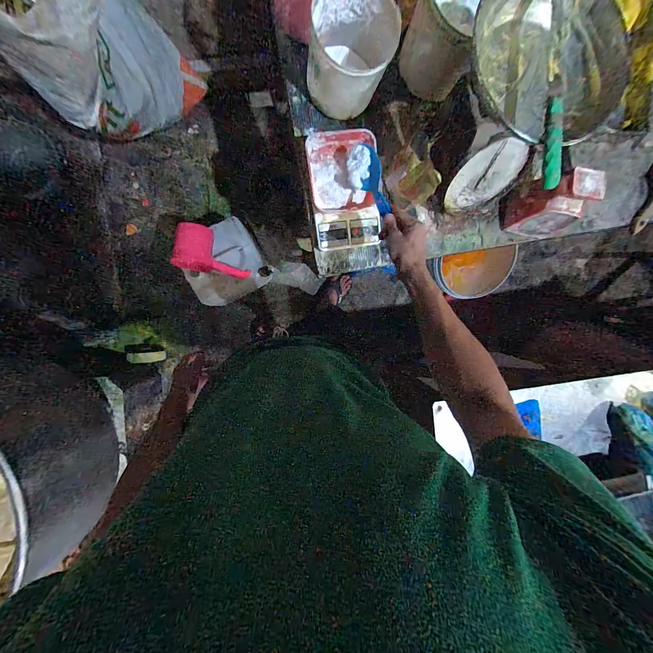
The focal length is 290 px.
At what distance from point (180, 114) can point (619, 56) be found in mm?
1318

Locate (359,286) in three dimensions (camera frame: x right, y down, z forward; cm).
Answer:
(8.3, -9.9, 73.3)

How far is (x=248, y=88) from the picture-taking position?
114.8cm

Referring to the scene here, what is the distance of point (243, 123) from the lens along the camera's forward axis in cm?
121.9

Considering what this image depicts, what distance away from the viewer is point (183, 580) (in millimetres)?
420

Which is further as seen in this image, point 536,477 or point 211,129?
point 211,129

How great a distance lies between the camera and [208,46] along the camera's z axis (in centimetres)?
103.8

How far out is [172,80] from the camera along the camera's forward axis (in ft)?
3.420

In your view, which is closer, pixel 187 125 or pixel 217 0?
pixel 217 0

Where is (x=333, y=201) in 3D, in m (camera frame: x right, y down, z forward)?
(0.014, -0.271, 0.634)

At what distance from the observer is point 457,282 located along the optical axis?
1.194 metres

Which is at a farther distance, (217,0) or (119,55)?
(217,0)

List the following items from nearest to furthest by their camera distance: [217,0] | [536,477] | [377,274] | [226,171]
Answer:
[536,477] → [377,274] → [217,0] → [226,171]

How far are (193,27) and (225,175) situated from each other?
0.461 m

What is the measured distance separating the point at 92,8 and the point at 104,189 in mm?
671

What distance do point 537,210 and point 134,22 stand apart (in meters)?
1.143

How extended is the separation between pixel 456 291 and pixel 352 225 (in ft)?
2.297

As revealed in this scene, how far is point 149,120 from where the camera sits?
3.240 ft

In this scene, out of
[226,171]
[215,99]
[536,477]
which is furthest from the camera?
[226,171]

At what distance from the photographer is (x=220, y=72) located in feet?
3.620

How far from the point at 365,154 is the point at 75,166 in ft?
3.829

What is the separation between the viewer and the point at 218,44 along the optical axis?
3.419 ft

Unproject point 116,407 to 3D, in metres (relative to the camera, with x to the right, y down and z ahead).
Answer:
(-0.677, 0.262, 0.943)
